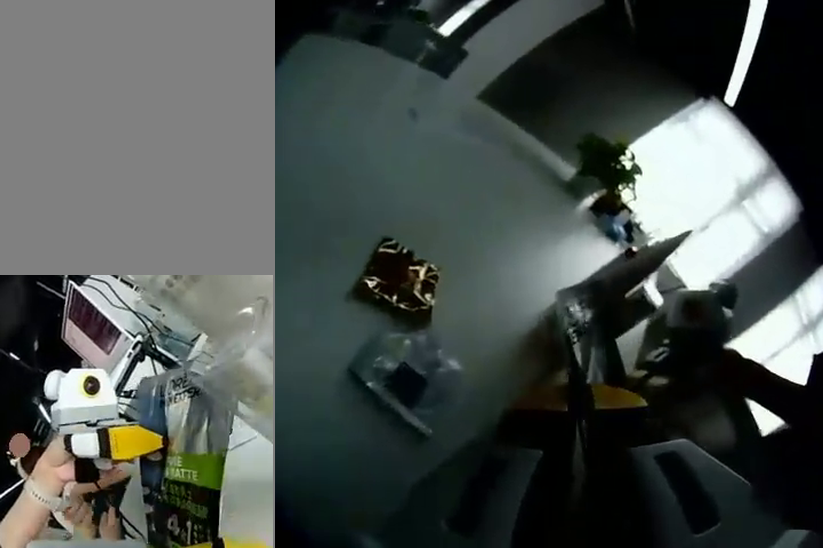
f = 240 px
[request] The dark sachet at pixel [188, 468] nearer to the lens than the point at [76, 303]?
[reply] yes
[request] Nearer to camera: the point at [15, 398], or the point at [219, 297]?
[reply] the point at [219, 297]
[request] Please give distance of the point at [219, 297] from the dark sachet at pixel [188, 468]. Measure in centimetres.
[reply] about 10.5 cm
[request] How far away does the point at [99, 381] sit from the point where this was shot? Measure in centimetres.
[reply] about 28.3 cm
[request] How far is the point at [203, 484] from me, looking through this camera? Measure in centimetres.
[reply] about 12.9 cm
